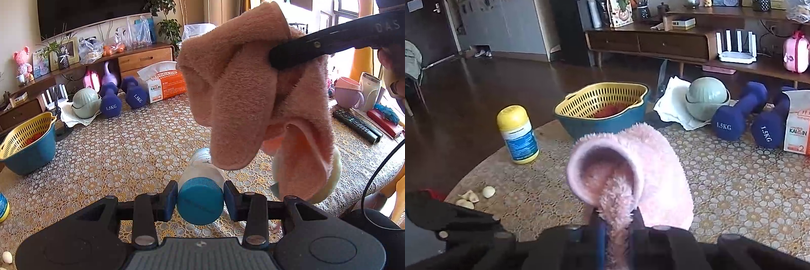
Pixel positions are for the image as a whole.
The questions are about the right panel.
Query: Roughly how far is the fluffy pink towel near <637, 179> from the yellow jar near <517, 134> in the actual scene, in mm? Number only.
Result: 500
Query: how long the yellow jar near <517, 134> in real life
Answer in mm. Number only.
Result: 120
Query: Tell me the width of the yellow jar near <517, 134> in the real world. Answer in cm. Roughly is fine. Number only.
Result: 6
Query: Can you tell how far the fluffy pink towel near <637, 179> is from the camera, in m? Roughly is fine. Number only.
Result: 0.13
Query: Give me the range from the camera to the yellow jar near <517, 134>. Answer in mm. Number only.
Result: 592
